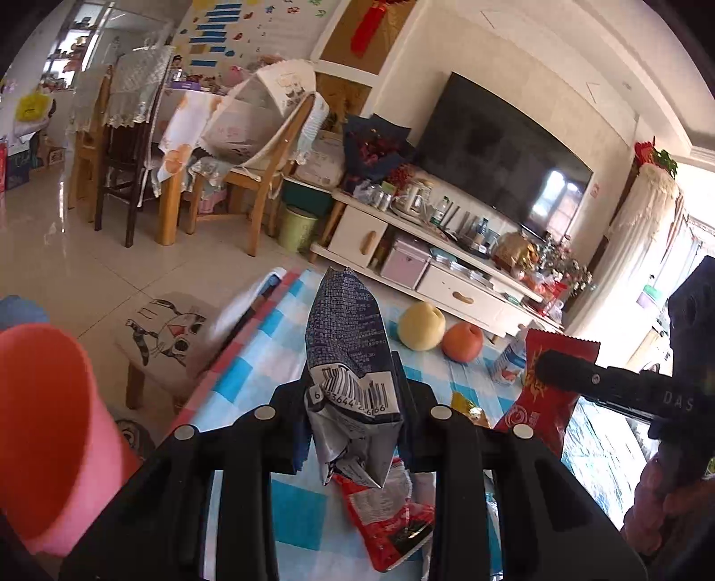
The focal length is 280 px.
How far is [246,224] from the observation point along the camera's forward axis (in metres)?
1.723

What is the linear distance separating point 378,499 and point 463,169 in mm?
1722

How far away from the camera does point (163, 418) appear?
0.529 metres

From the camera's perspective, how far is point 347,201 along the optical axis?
1.411 meters

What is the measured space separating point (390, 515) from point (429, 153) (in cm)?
170.5

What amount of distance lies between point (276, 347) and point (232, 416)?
0.119 meters

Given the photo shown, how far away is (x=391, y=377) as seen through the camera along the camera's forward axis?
3.49 inches

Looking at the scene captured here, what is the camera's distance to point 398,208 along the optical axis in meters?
1.469

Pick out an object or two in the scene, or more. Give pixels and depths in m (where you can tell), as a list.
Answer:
- blue checked tablecloth [250, 380]: 0.270 m
- pink bin [45, 425]
- crumpled blue-and-white milk carton [346, 340]: 0.101 m

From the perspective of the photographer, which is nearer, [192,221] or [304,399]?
[304,399]

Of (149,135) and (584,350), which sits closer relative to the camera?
(584,350)

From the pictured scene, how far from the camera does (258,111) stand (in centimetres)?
107.3

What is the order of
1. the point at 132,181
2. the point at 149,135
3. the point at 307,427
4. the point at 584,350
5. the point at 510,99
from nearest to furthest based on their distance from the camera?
the point at 307,427 → the point at 584,350 → the point at 149,135 → the point at 132,181 → the point at 510,99

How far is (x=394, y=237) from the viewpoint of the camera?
1.509 m

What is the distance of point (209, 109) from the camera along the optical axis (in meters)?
0.891

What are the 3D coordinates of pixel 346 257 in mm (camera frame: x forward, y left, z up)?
(1553, 35, 198)

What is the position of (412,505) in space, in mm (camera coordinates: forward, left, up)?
(179, -51, -183)

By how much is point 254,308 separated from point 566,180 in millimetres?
2039
